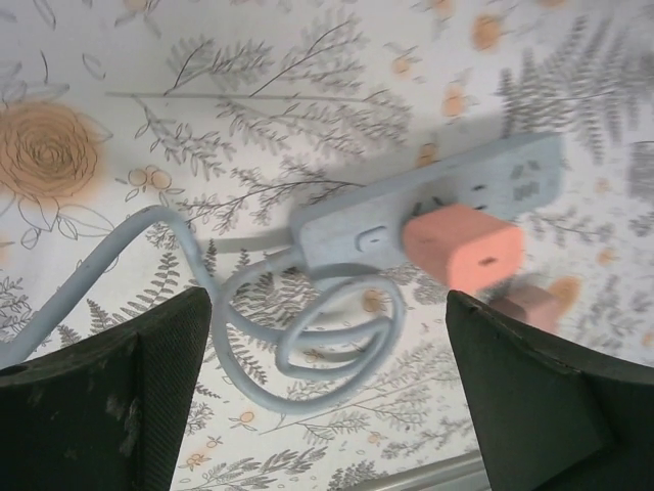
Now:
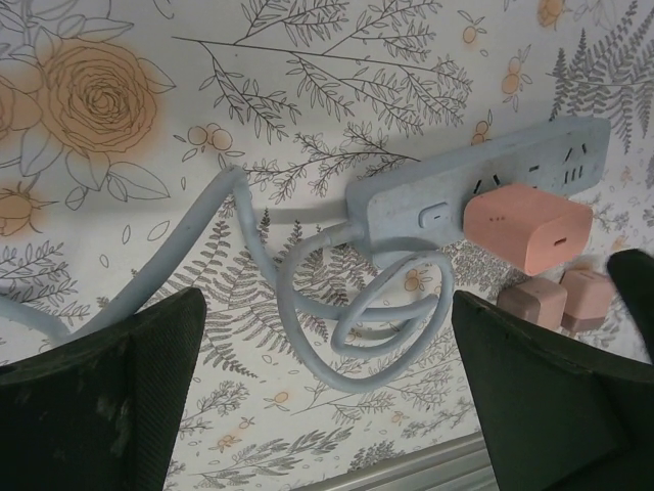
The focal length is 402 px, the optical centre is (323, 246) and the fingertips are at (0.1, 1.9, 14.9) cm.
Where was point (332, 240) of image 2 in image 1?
[273, 267]
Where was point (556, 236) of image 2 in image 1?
[481, 257]
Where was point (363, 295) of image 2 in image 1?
[298, 320]
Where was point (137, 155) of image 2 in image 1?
[83, 198]
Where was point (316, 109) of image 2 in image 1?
[250, 146]
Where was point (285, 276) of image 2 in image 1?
[220, 305]
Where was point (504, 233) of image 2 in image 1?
[432, 255]
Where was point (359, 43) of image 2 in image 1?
[286, 82]
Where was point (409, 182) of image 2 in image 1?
[341, 209]
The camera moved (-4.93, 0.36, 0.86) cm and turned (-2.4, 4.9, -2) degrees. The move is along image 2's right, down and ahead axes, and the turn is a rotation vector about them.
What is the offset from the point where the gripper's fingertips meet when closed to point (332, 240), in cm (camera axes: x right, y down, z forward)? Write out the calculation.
Match in image 1: (273, 267)
Lens distortion: small
With the camera's turn undone = (273, 267) rotated by (2.4, -4.9, 2) degrees = (237, 248)
Parallax in x = 237 - 332 = -95 px
Pixels from centre = 237 - 323 = -86 px
Depth = (focal length * move right - pixels from centre * move ahead) / parallax = (402 * (-4.93) - (-86) * 0.86) / (-95) = (-1981.86 - (-73.96)) / (-95) = -1907.9 / (-95) = 20.1 cm
Right of the camera = (x - centre x) * depth / focal length = (332 - 323) * 20.1 / 402 = 0.5 cm
Down from the camera = (y - centre y) * depth / focal length = (240 - 246) * 20.1 / 402 = -0.3 cm
Offset = (right, down, depth) - fingertips = (0.5, -0.3, 20.1) - (0.1, 1.9, 14.9) = (0.4, -2.2, 5.2) cm
Would closing now pinch that exact spot? no
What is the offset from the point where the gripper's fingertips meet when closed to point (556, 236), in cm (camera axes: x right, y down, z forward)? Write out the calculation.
Match in image 1: (481, 257)
Lens distortion: small
With the camera's turn undone = (481, 257) rotated by (2.4, -4.9, 2) degrees = (442, 245)
Parallax in x = 442 - 556 = -114 px
Pixels from centre = 442 - 323 = 119 px
Depth = (focal length * move right - pixels from centre * move ahead) / parallax = (402 * (-4.93) - 119 * 0.86) / (-114) = (-1981.86 - 102.34) / (-114) = -2084.2 / (-114) = 18.3 cm
Right of the camera ~ 10.8 cm
Down from the camera ~ -0.4 cm
Offset = (right, down, depth) - fingertips = (10.8, -0.4, 18.3) - (0.1, 1.9, 14.9) = (10.7, -2.3, 3.4) cm
Would closing now pinch that exact spot? no
